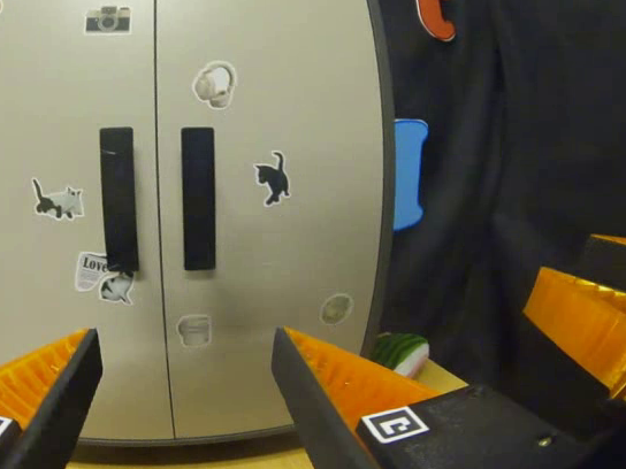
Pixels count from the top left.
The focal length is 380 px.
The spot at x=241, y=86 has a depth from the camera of 33 cm.
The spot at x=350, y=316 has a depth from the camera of 46 cm.
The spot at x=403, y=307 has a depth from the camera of 110 cm.
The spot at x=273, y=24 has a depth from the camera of 32 cm.
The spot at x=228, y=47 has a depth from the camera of 31 cm.
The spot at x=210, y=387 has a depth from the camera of 42 cm.
